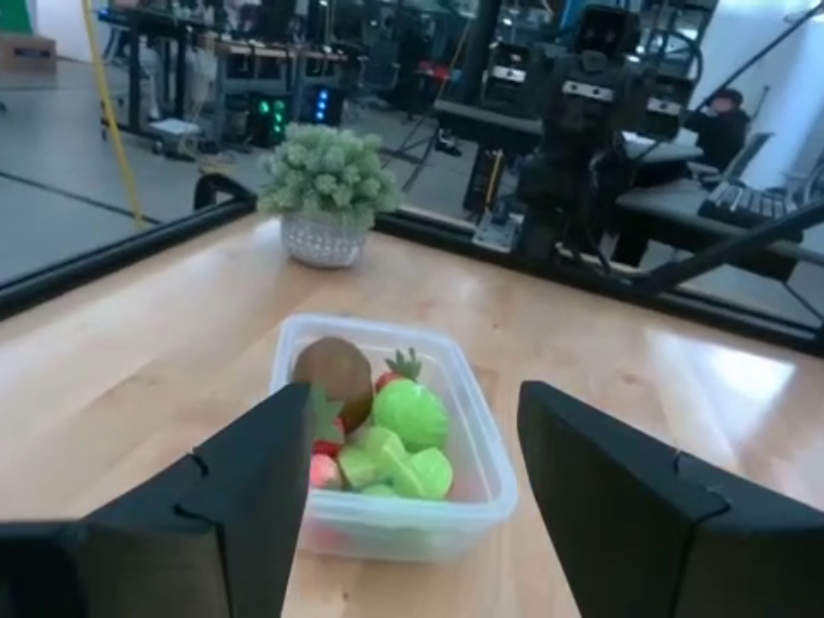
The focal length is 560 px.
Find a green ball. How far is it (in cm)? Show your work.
Position in the image: (409, 411)
Opposite edges: (382, 390), (445, 440)
Size in pixels = √((445 - 382)² + (440 - 390)²) = 80 px
Real size ≈ 4.6 cm
Distance from the camera = focal length × real size / size in pixels = 560 × 4.6 / 80 = 32.2 cm
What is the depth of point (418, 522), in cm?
24.3
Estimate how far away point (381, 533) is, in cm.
25.8
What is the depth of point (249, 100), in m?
3.865
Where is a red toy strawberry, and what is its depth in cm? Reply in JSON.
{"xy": [328, 435], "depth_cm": 29.6}
